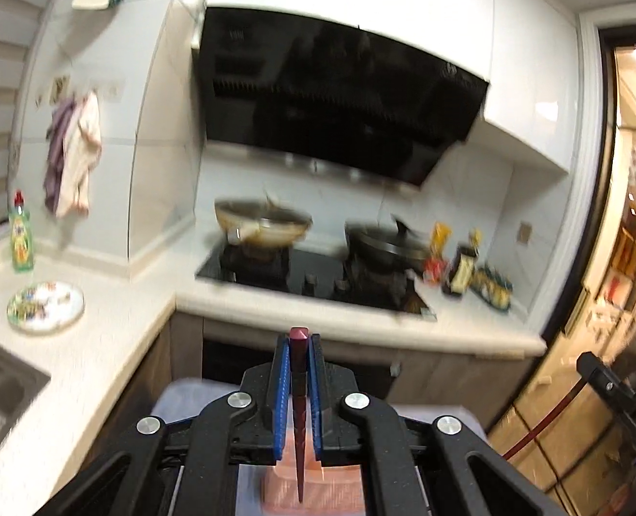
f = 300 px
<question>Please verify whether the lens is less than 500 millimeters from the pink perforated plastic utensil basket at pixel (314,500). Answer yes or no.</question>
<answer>yes</answer>
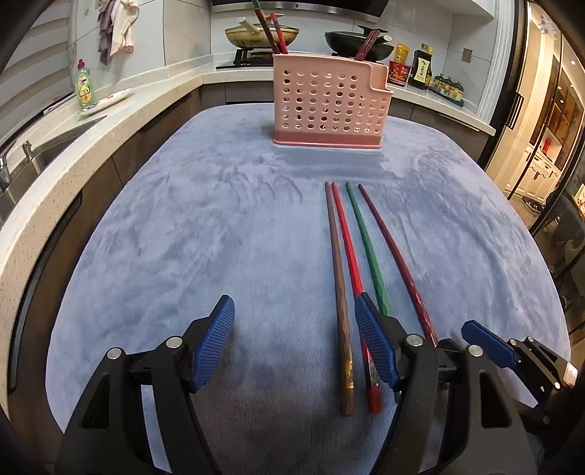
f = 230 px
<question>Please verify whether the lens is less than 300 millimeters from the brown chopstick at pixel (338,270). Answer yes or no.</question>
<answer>yes</answer>
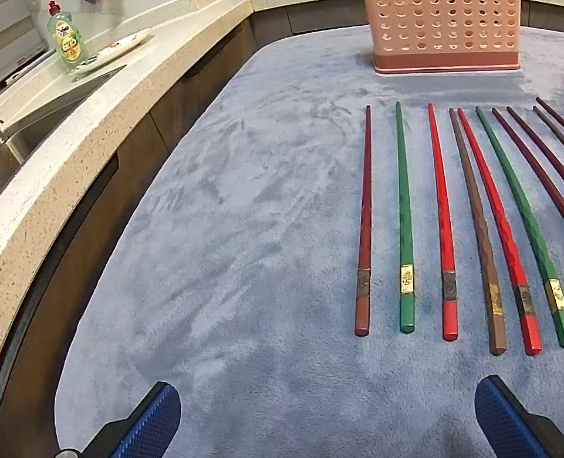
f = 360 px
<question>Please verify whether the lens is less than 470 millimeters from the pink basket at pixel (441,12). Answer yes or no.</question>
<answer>yes</answer>
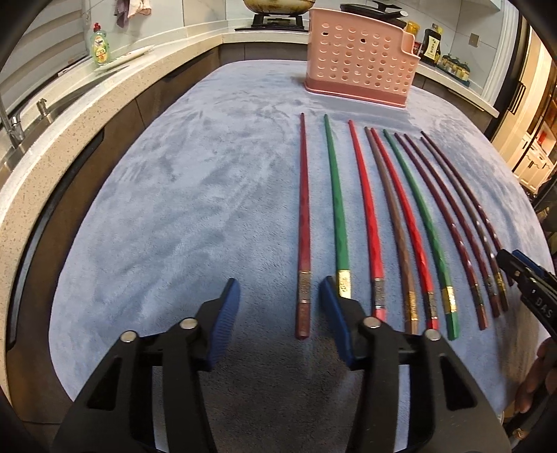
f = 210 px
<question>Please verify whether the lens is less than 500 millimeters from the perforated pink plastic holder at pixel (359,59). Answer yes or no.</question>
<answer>yes</answer>
